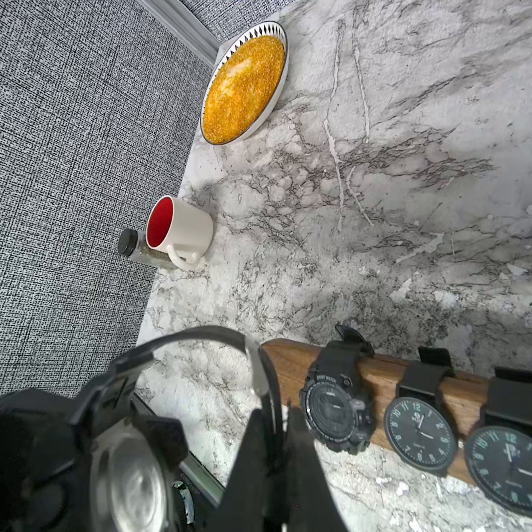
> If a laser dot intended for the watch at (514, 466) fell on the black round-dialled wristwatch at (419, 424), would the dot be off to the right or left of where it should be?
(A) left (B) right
(A) left
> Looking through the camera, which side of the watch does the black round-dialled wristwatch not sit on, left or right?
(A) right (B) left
(A) right
